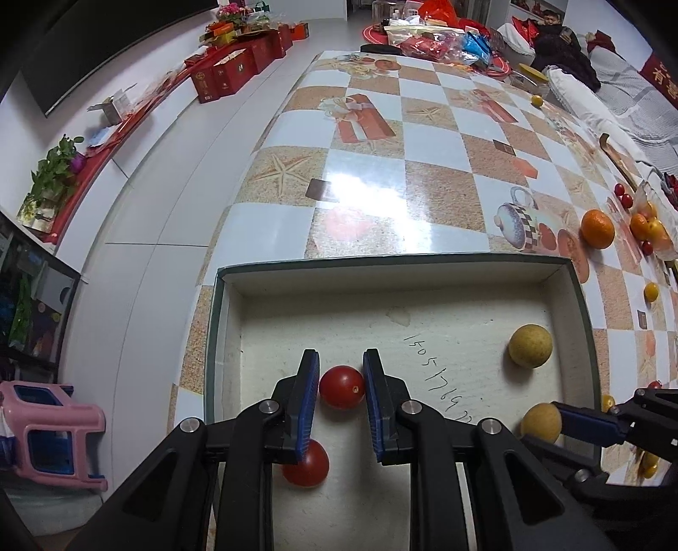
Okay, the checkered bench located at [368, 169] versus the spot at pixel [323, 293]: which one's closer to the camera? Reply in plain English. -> Pretty sure it's the spot at pixel [323, 293].
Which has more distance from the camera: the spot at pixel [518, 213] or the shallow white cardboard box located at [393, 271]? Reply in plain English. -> My answer is the spot at pixel [518, 213].
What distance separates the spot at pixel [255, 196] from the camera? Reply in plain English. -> 17.8 cm.
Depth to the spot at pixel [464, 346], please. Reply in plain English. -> Depth: 13.3 cm.
